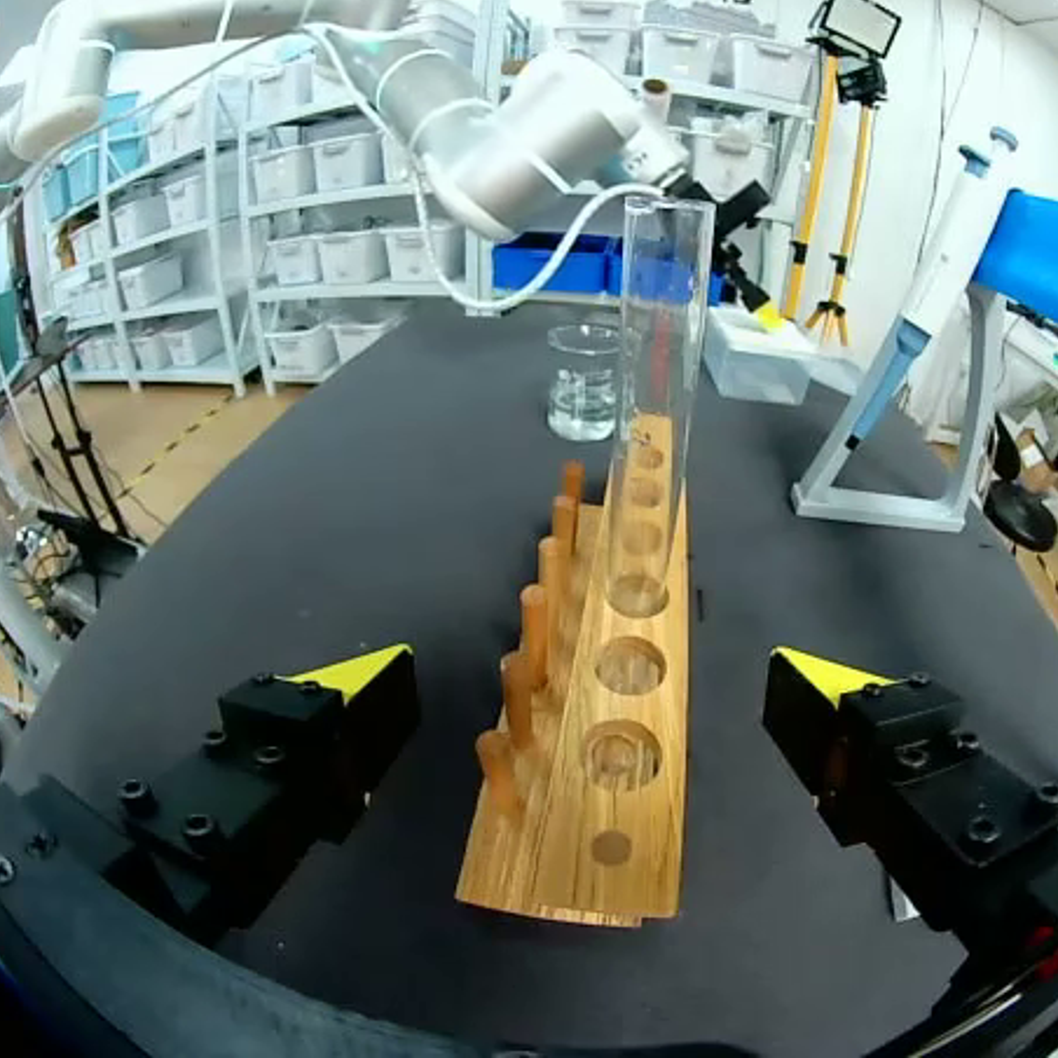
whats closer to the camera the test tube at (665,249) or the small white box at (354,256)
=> the test tube
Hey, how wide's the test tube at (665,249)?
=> about 18 millimetres
